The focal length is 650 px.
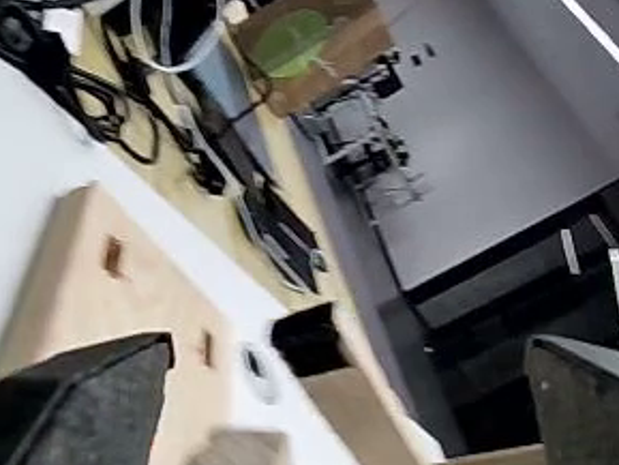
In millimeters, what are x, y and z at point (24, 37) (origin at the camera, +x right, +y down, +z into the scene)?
(-178, -119, 449)

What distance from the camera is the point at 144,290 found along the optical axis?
1.232 ft

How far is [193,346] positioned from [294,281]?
401 millimetres

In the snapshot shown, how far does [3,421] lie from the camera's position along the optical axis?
0.066 m

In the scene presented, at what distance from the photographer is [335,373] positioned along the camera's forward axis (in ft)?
0.682

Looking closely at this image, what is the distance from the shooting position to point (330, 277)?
0.984 metres

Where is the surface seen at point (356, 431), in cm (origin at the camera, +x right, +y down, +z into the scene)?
(1.7, 7.2, 22.6)

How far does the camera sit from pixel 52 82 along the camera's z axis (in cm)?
45.9

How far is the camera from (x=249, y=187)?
31.95 inches

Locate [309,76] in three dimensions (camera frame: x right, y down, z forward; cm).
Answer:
(0.3, -30.2, 134.7)

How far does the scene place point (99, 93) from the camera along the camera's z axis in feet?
1.671

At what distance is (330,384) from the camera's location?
21.2 cm

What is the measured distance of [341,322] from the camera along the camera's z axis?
20.0cm
